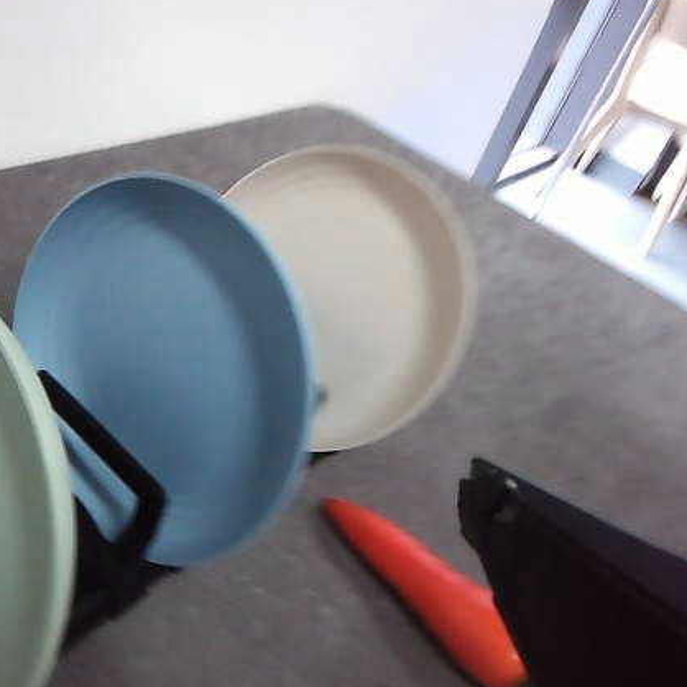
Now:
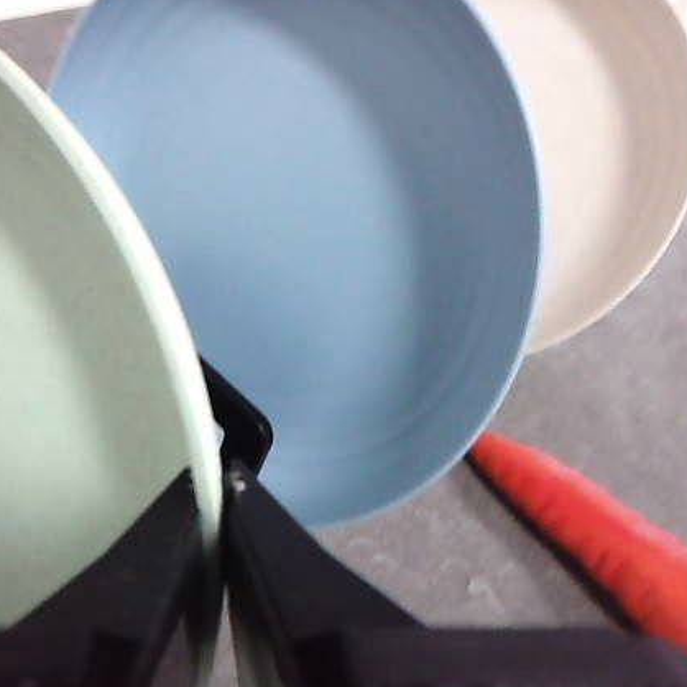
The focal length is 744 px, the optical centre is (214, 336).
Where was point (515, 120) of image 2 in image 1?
[297, 314]
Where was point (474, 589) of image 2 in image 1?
[322, 612]
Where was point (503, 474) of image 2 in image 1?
[347, 528]
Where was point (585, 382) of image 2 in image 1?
[427, 462]
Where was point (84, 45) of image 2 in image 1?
[54, 232]
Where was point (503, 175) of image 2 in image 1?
[294, 342]
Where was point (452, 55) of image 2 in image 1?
[267, 271]
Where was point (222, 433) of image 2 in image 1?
[136, 497]
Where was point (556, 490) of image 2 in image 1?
[384, 541]
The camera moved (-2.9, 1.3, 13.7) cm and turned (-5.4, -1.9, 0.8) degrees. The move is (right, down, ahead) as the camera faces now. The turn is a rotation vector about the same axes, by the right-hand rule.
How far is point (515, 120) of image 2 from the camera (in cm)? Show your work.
In image 1: (297, 314)
Lens distortion: small
Corrected for the turn = (297, 314) rotated by (5.4, 1.9, -0.8) degrees = (322, 242)
Disparity in x = 322 - 515 = -193 px
Pixels from centre = 322 - 214 = 108 px
Depth = (focal length × move right - pixels from centre × move ahead) / disparity = (744 × (-2.9) - 108 × 13.7) / (-193) = (-2157.6 - 1479.6) / (-193) = -3637.2 / (-193) = 18.8 cm
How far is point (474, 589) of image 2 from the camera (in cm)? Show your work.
In image 1: (322, 612)
Lens distortion: small
Corrected for the turn = (322, 612) rotated by (5.4, 1.9, -0.8) degrees = (347, 534)
Disparity in x = 347 - 474 = -127 px
Pixels from centre = 347 - 214 = 133 px
Depth = (focal length × move right - pixels from centre × move ahead) / disparity = (744 × (-2.9) - 133 × 13.7) / (-127) = (-2157.6 - 1822.1) / (-127) = -3979.7 / (-127) = 31.3 cm
